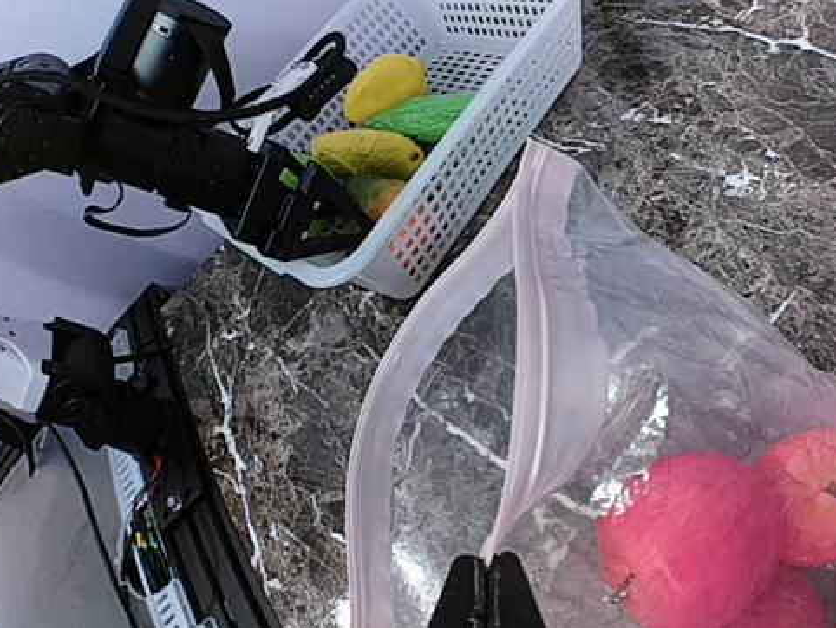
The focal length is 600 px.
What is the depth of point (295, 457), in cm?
42.9
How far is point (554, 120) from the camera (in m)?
0.499
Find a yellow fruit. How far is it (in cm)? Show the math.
Position in the image: (391, 80)
Endpoints: (345, 102), (424, 66)
Size in the image = √((424 − 345)² + (102 − 66)²) = 87 px
Physical size ≈ 8.3 cm
Distance = focal length × physical size ÷ size in the image = 600 × 8.3 ÷ 87 = 57.2 cm
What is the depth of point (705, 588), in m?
0.190
